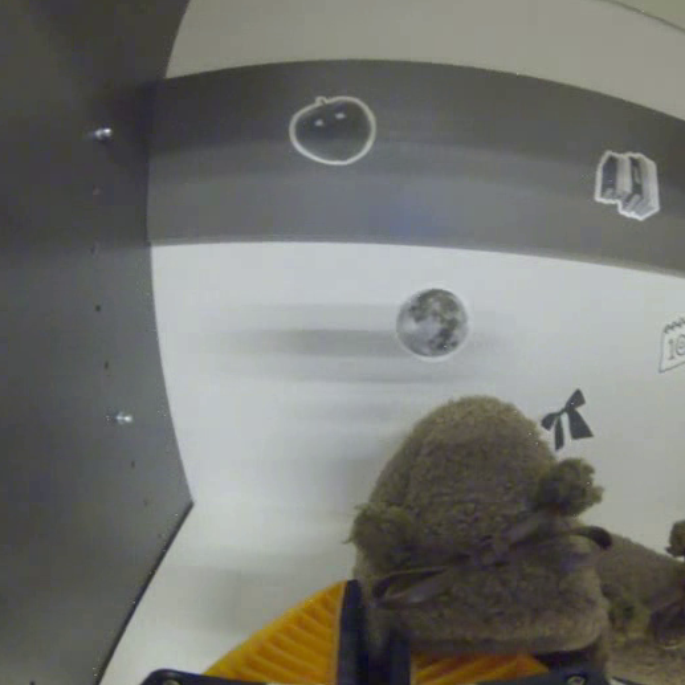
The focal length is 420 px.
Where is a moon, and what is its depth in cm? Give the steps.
Pixel: (432, 322)
Opposite edges: (395, 324), (468, 324)
Span in the image = 468 - 395 = 73 px
Real span: about 4.1 cm
Distance from the camera = focal length * real span / span in the image = 420 * 4.1 / 73 = 23.6 cm
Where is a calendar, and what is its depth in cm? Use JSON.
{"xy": [680, 343], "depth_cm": 22.6}
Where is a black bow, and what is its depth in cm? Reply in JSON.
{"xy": [574, 419], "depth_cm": 25.2}
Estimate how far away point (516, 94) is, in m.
0.173
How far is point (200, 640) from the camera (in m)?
0.178
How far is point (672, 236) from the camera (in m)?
0.199
